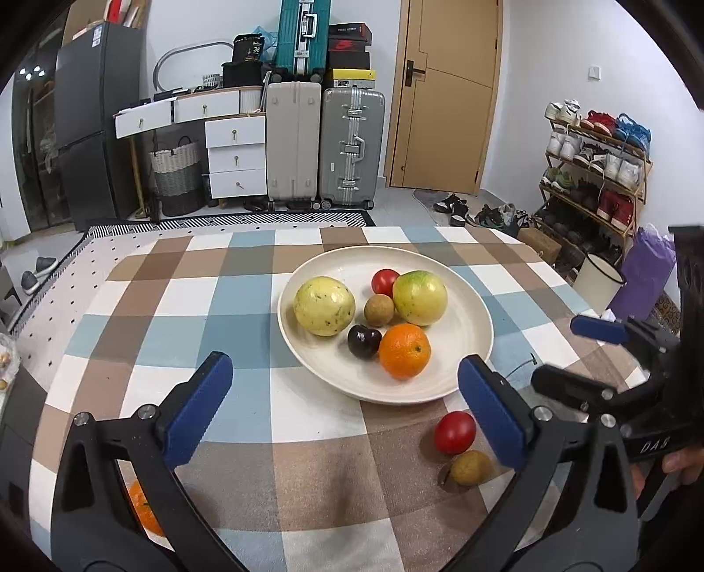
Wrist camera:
**Would the point at (368, 317) be more than 700 millimeters from the camera in this shot?
(A) No
(B) Yes**
A

**Camera distance of the dark cherry at (364, 341)?
(A) 247 millimeters
(B) 603 millimeters
(C) 158 millimeters
(D) 386 millimeters**
A

**Now determine: the orange at (405, 350) or the small brown fruit at (470, 467), which is farther from the camera?
(A) the orange
(B) the small brown fruit**
A

**What distance separates the cream plate at (466, 303) from the camera?
(A) 645 millimeters
(B) 313 millimeters**
B

**Estimate the camera's range to the table stand suitcases at (325, 145).
(A) 5046 millimeters
(B) 8842 millimeters
(C) 2880 millimeters
(D) 1643 millimeters**
D

